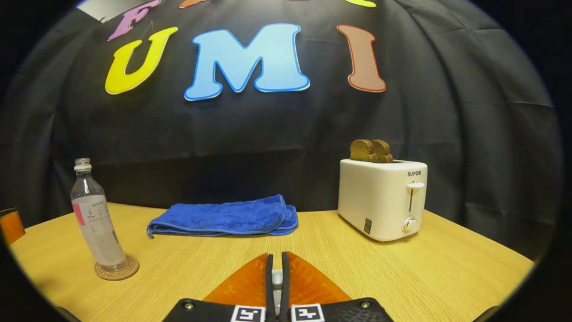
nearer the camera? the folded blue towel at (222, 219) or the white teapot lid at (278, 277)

the white teapot lid

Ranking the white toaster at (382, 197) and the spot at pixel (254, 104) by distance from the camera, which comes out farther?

the spot at pixel (254, 104)

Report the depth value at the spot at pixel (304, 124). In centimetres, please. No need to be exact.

51 cm

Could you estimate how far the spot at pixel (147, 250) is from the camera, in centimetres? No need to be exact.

26 cm

